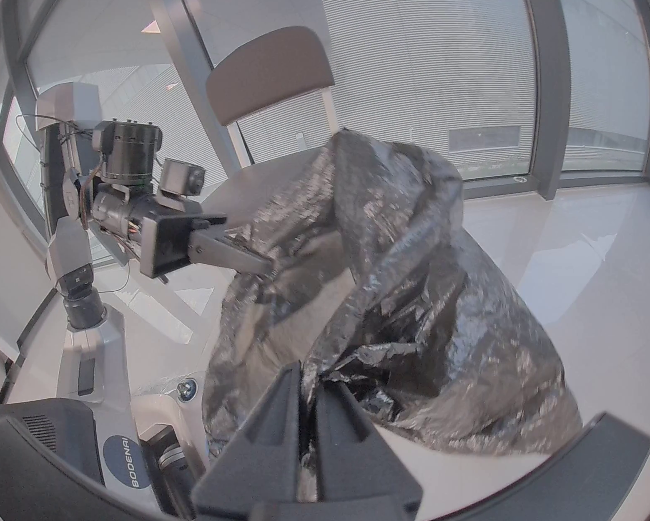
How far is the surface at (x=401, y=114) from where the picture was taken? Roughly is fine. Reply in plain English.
Looks like 31 in.
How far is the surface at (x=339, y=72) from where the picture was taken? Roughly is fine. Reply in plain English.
Looks like 27 in.
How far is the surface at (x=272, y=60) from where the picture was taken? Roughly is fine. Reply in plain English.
Looks like 17 in.
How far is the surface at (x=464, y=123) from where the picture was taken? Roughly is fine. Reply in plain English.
Looks like 30 in.
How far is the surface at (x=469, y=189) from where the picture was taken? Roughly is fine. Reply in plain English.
Looks like 36 in.
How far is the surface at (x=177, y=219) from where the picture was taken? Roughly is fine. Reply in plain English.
Looks like 6 in.
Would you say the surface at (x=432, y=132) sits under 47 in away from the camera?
yes
